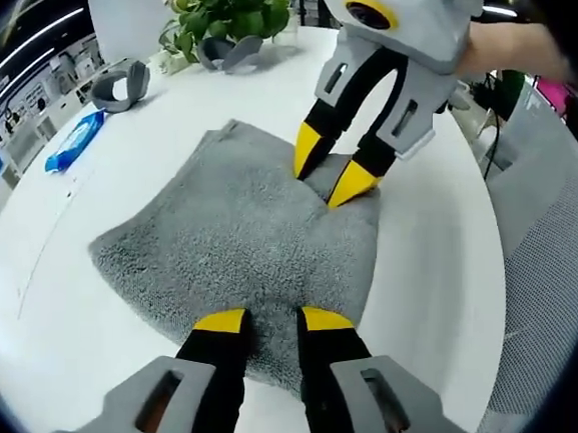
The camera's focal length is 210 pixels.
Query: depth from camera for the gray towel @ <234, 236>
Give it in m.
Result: 0.138 meters
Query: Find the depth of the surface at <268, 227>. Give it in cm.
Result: 14.4 centimeters
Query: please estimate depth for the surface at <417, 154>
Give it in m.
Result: 0.227 meters
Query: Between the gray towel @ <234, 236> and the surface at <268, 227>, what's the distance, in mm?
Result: 24 millimeters
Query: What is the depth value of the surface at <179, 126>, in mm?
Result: 257 millimeters
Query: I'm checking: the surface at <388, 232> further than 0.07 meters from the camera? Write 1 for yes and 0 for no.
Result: 1
